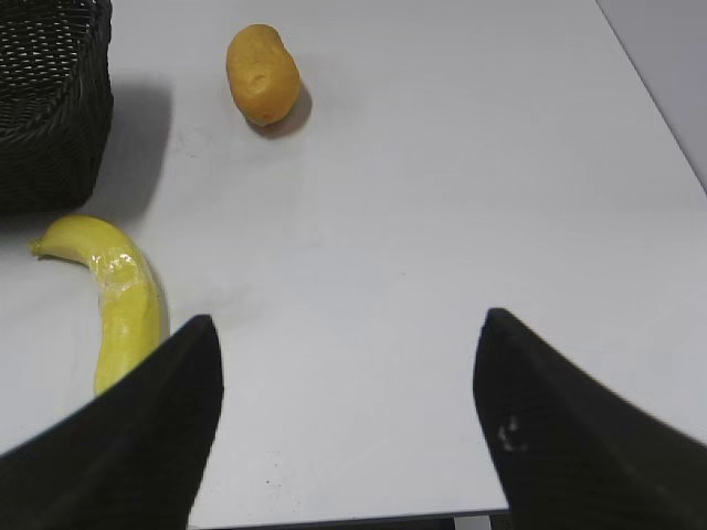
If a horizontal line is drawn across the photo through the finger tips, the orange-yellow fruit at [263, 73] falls above it.
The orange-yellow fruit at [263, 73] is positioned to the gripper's left.
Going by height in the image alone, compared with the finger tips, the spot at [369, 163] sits higher.
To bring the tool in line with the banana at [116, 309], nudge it left.
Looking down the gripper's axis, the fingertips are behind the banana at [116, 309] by 198 millimetres.
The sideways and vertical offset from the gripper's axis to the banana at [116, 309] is 143 millimetres to the left and 105 millimetres down.
